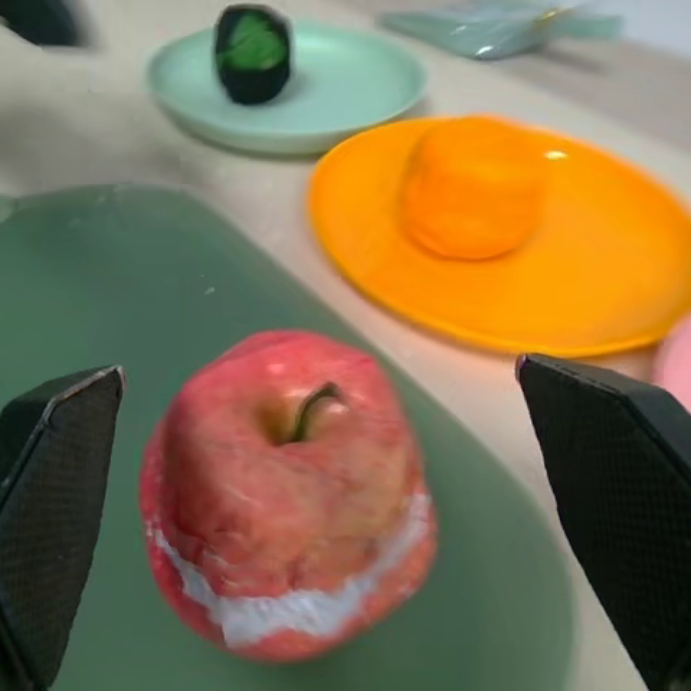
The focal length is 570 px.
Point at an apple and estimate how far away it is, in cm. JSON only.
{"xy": [290, 511], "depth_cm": 11.5}
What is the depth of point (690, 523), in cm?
6.0
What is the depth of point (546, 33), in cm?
49.8
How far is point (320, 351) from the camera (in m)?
0.14
